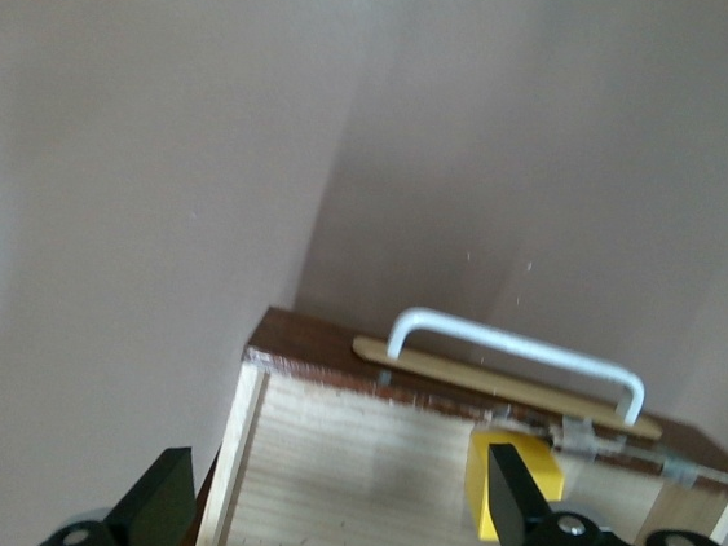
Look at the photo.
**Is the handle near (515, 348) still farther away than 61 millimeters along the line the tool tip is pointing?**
Yep.

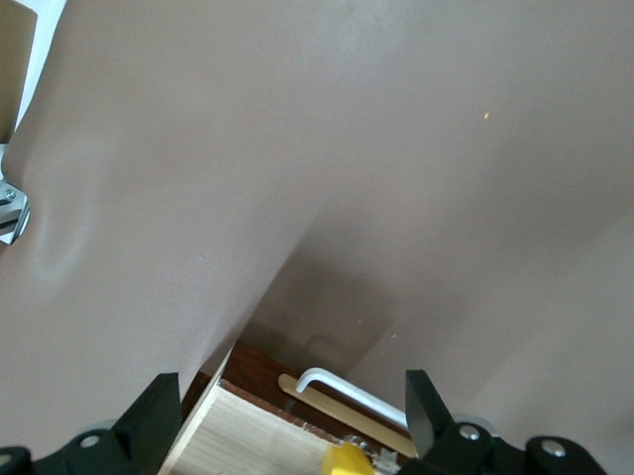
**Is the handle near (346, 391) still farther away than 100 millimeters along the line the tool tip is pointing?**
Yep.

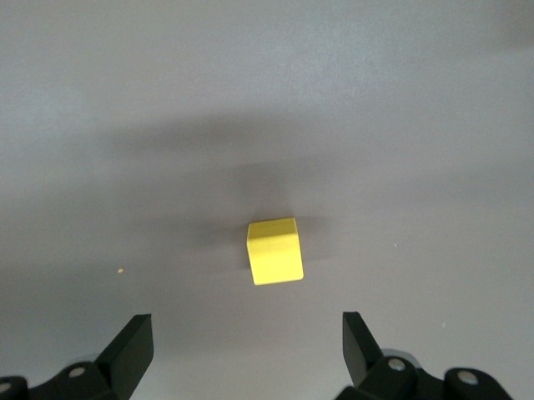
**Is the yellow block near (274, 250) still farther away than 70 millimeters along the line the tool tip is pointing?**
Yep.

